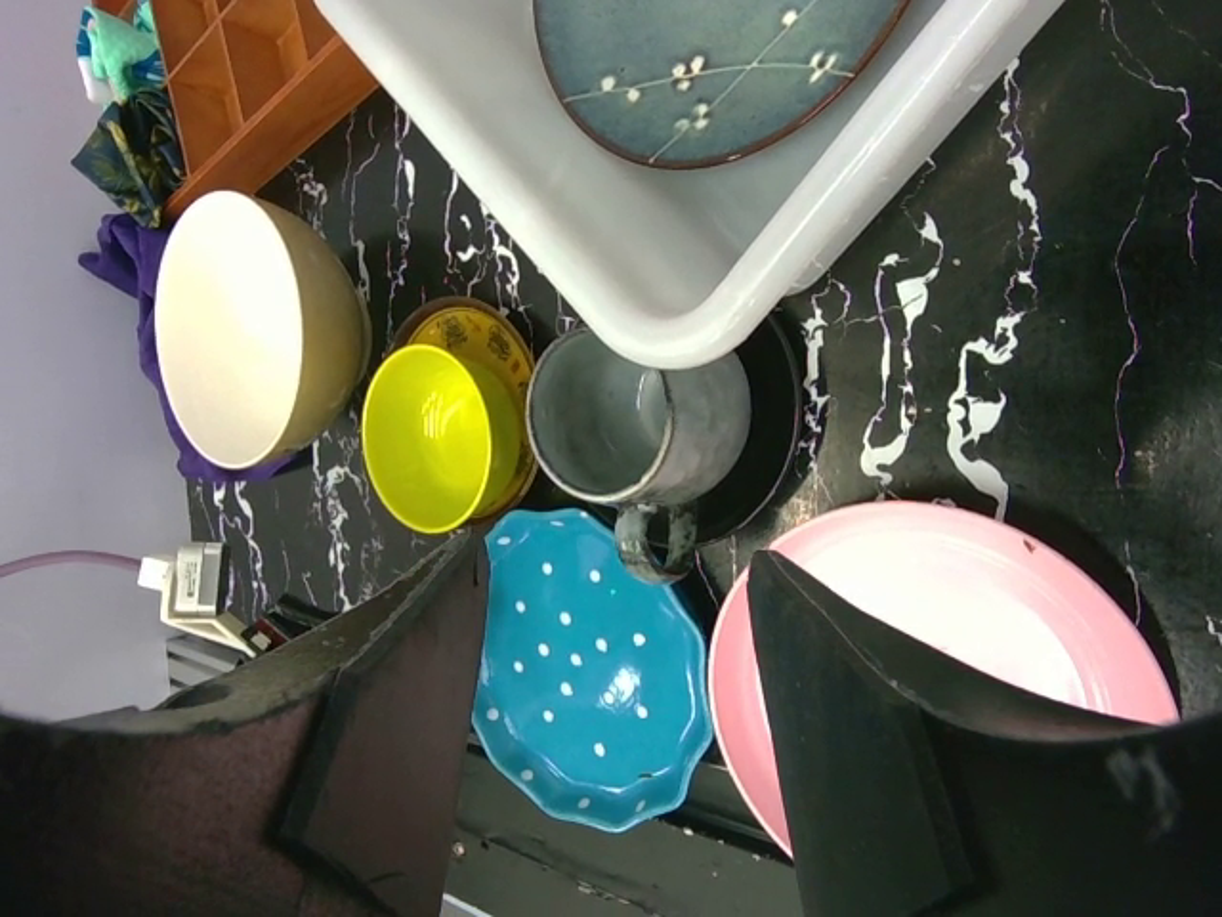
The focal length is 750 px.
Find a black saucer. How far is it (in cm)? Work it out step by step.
Pixel: (753, 482)
Edges: (732, 534), (784, 330)
Size in pixels = sqrt((784 - 732)**2 + (534 - 330)**2) = 211 px
True size ~ 10.3 cm
Distance = focal length * true size / size in pixels = 750 * 10.3 / 211 = 36.6 cm
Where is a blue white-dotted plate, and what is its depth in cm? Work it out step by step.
Pixel: (592, 702)
Edges: (585, 824), (607, 531)
Size in pixels = sqrt((607 - 585)**2 + (824 - 531)**2) = 294 px
True size ~ 18.1 cm
Distance = focal length * true size / size in pixels = 750 * 18.1 / 294 = 46.2 cm
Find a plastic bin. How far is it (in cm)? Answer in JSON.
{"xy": [673, 262], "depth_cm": 32.5}
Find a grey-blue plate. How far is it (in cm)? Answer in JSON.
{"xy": [676, 85], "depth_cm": 37.4}
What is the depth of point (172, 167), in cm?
59.0
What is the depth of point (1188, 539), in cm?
29.0
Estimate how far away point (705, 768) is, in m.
0.430
